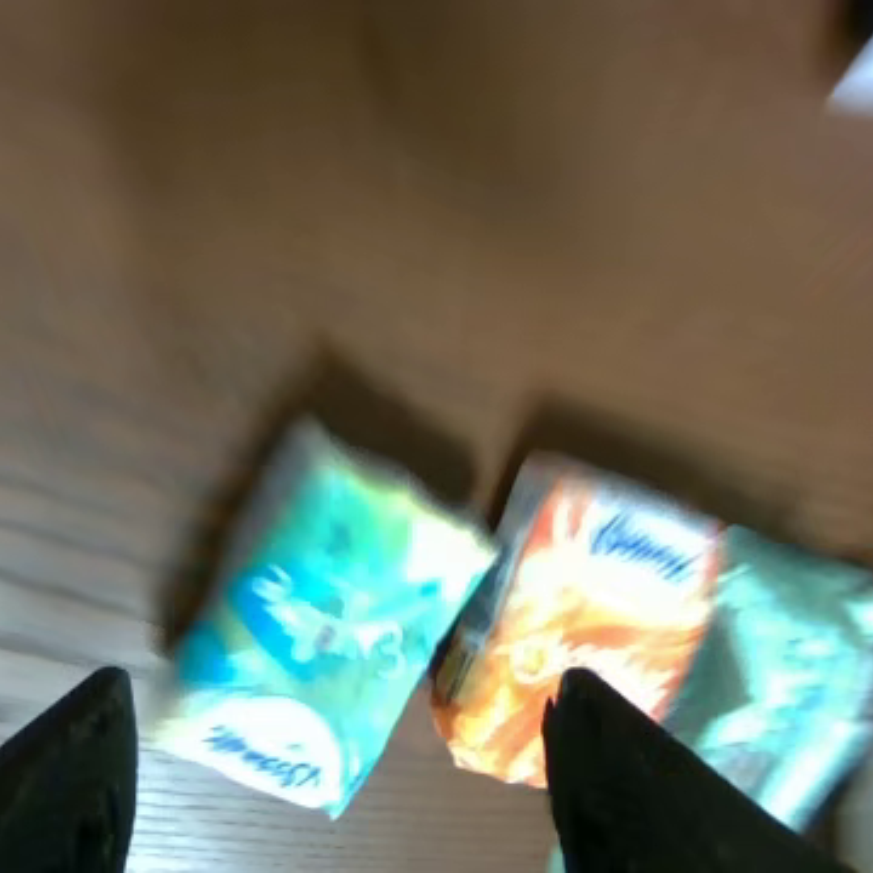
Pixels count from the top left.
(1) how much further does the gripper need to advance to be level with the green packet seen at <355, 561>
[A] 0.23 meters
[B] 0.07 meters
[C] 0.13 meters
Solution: [B]
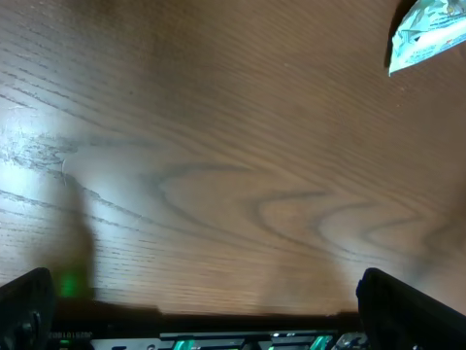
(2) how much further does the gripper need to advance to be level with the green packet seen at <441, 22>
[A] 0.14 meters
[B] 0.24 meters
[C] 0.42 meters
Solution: [B]
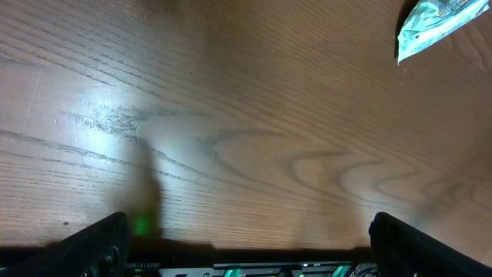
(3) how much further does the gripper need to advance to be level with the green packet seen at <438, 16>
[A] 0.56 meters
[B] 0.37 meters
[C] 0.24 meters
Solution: [C]
